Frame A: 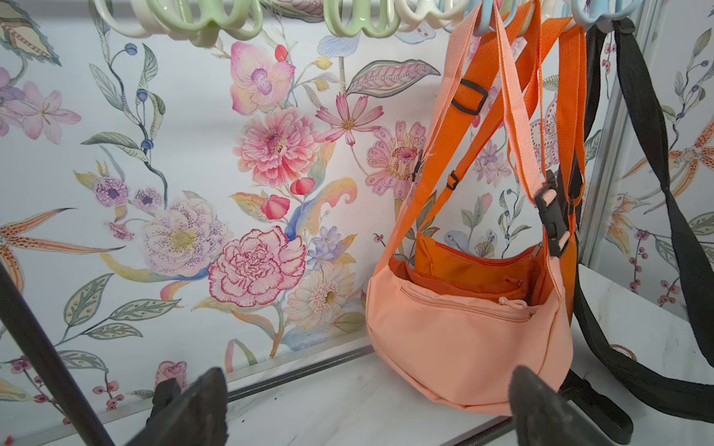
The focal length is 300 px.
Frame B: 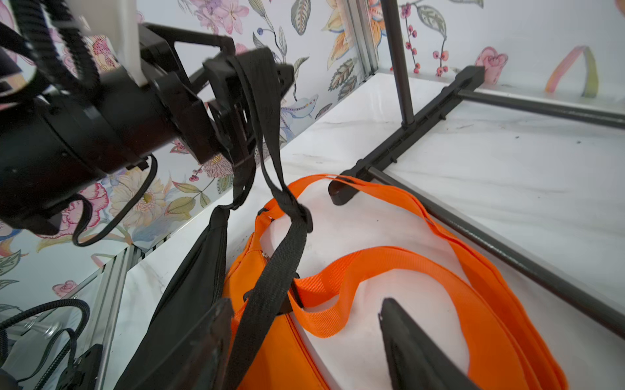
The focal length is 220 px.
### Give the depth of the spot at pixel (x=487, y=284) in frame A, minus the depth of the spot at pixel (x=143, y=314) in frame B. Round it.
0.14 meters

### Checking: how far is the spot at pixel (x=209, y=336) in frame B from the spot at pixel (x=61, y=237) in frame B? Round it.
0.62 meters

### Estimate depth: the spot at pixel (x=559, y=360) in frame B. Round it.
0.16 meters

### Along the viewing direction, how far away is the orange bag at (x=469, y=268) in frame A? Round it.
0.52 meters

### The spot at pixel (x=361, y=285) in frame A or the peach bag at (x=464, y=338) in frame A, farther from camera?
the spot at pixel (x=361, y=285) in frame A

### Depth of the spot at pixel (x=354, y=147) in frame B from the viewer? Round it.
0.39 meters

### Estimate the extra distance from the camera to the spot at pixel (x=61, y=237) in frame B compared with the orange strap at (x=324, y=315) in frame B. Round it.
0.25 meters

